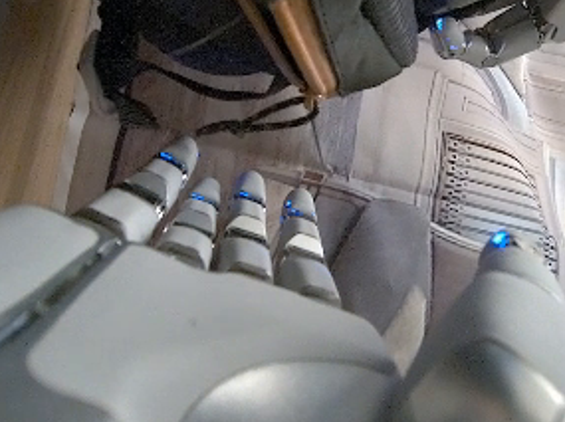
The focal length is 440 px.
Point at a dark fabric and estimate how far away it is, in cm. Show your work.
Position in the image: (383, 264)
Opposite edges: (347, 235), (431, 291)
Size in pixels = √((431 - 347)² + (291 - 235)²) = 101 px
Real size ≈ 11.7 cm
Depth = focal length × real size / size in pixels = 440 × 11.7 / 101 = 51.0 cm
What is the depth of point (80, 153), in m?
0.460
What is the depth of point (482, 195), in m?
0.517
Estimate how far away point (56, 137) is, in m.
0.431
